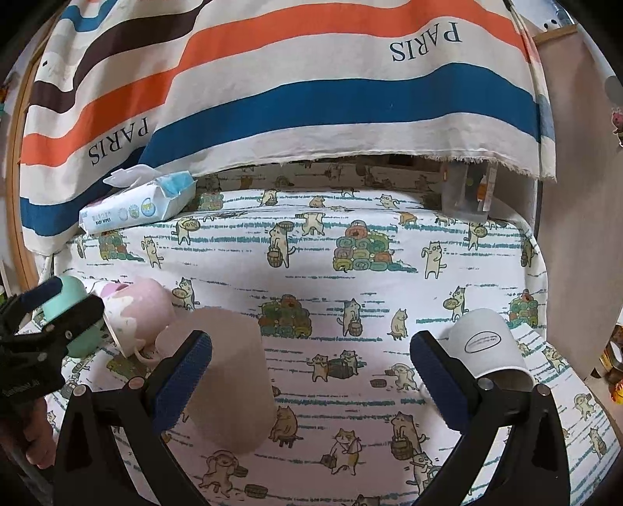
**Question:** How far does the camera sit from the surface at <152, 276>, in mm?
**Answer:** 310 mm

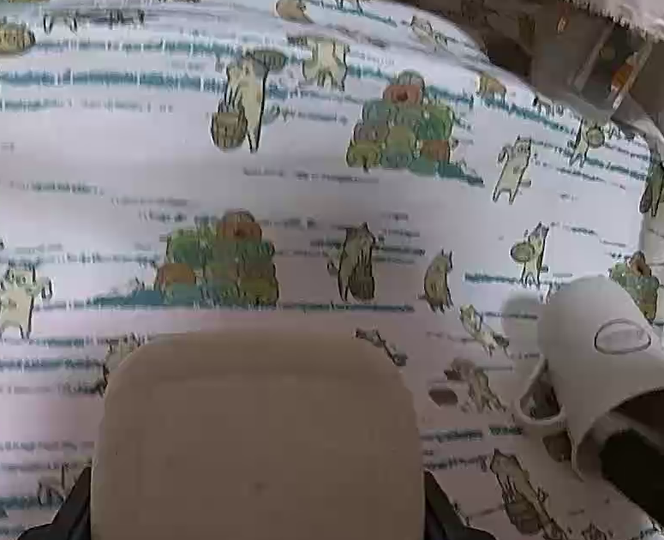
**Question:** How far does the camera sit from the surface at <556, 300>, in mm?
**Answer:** 321 mm

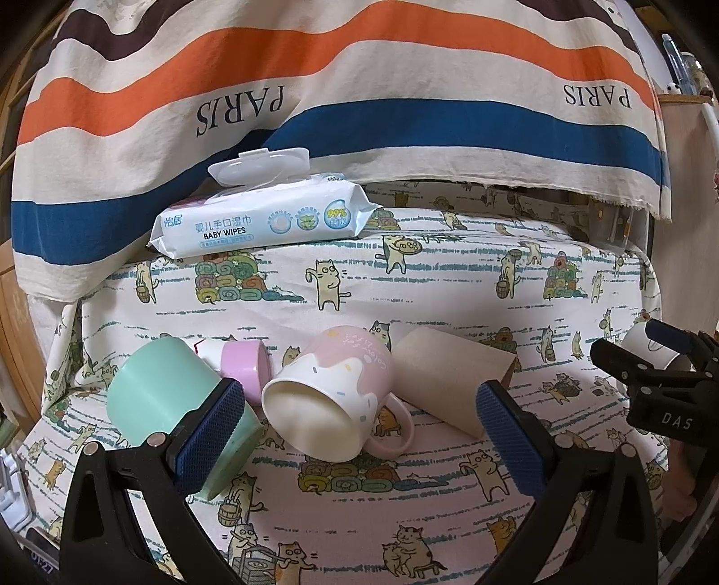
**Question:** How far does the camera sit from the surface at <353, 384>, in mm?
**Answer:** 176 mm

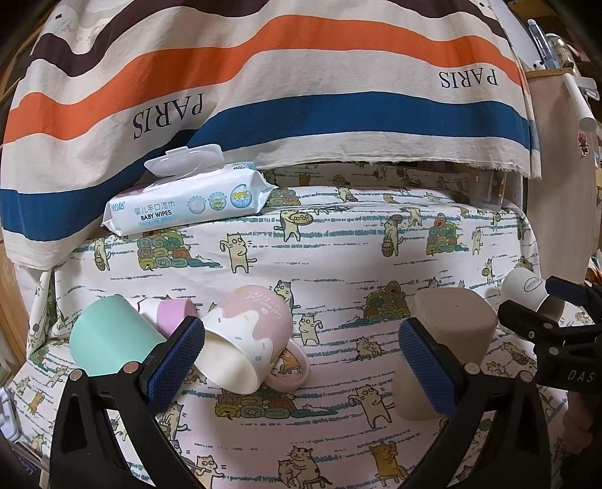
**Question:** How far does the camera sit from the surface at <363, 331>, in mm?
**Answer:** 281 mm

